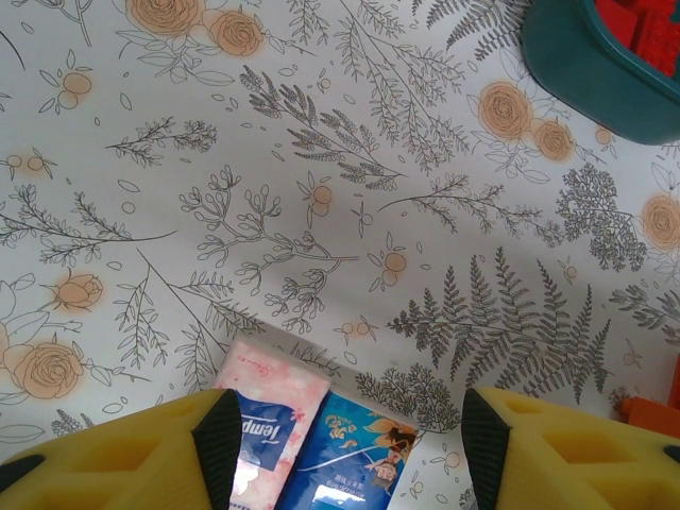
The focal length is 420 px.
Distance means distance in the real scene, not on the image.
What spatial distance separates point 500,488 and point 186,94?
0.754 ft

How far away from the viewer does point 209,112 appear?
22.7cm

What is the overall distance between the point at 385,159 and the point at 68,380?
0.204 meters

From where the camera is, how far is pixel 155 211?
216mm

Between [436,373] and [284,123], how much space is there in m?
0.171

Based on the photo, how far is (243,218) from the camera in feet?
0.742

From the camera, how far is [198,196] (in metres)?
0.221

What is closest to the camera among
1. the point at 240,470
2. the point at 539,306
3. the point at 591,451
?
the point at 591,451

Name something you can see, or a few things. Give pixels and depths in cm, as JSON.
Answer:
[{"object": "table", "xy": [266, 213], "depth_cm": 22.9}, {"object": "blue-and-pink packet", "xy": [308, 425], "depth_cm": 19.8}]

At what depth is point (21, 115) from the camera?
0.204 metres

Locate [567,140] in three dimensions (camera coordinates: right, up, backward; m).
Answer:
(0.155, 0.079, -0.284)

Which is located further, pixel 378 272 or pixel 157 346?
pixel 378 272

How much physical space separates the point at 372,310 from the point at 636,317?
7.61 inches

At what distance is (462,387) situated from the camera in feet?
0.816

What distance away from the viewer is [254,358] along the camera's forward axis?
0.195 meters

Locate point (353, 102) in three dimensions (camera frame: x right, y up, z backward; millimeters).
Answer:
(6, 92, -248)

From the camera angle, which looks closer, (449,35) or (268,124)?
(268,124)

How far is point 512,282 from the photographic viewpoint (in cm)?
26.3
